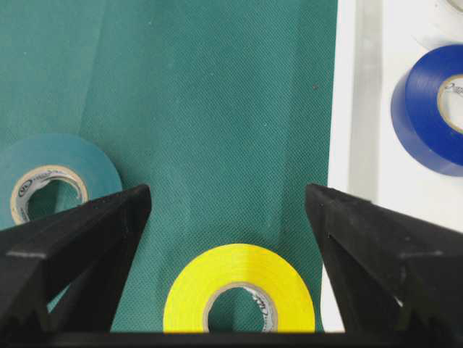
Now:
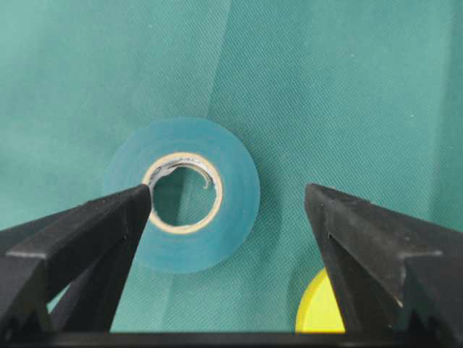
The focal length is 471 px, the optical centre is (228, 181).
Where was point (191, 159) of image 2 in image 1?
[59, 171]
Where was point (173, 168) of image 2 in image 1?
[47, 181]
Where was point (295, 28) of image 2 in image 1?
[160, 51]
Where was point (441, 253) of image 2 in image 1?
on the gripper
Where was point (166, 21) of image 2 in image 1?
[40, 48]
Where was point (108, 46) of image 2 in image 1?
out of view
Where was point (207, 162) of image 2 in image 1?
[73, 173]
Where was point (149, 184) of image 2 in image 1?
[20, 196]
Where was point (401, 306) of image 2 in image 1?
on the gripper
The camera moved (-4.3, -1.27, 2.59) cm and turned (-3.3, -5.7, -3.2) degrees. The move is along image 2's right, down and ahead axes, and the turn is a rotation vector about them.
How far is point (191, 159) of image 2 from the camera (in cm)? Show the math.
In image 1: (59, 171)
Lens distortion: small
Without the rotation = (59, 171) rotated by (3.3, 5.7, 3.2) degrees = (111, 137)
Parallax in x = 111 − 191 = -80 px
Pixels from centre = 111 − 228 = -117 px
Depth = (focal length × move right − pixels from centre × move ahead) / parallax = (471 × (-4.3) − (-117) × 2.59) / (-80) = (-2025.3 − (-303.03)) / (-80) = -1722.27 / (-80) = 21.5 cm
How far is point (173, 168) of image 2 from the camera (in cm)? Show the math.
In image 1: (47, 181)
Lens distortion: small
Without the rotation = (47, 181) rotated by (3.3, 5.7, 3.2) degrees = (100, 146)
Parallax in x = 100 − 173 = -73 px
Pixels from centre = 100 − 228 = -128 px
Depth = (focal length × move right − pixels from centre × move ahead) / parallax = (471 × (-4.3) − (-128) × 2.59) / (-73) = (-2025.3 − (-331.52)) / (-73) = -1693.78 / (-73) = 23.2 cm
